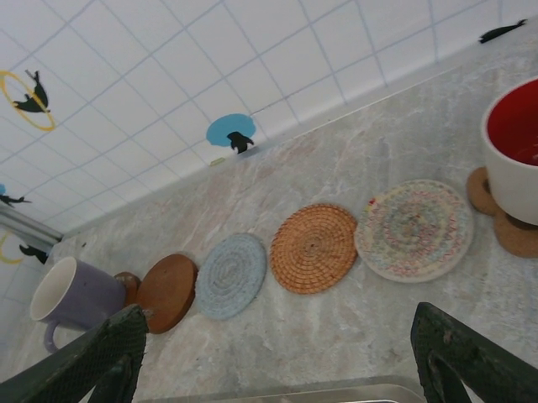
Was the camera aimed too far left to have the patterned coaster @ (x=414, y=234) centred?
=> Yes.
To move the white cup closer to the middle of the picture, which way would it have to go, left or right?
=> Left.
